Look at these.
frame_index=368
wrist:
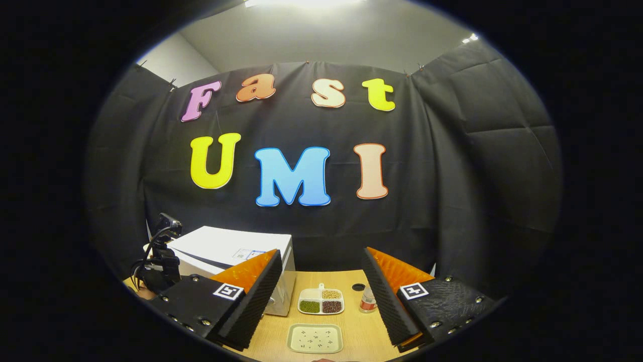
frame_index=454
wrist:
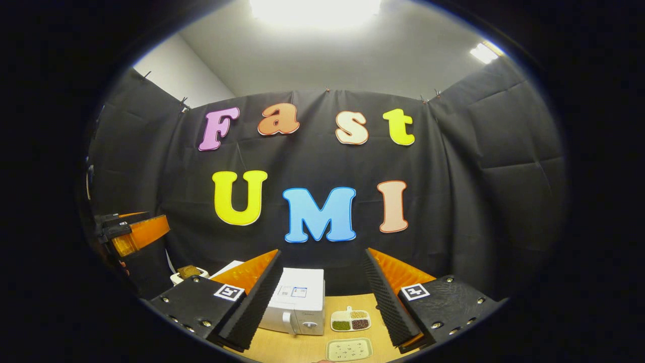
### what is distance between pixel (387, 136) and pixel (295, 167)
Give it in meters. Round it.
0.56 m

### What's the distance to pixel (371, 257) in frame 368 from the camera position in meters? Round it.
0.12 m

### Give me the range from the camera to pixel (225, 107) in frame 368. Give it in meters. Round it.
0.66 m

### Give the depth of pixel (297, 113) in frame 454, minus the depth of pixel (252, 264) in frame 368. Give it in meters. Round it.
0.70 m

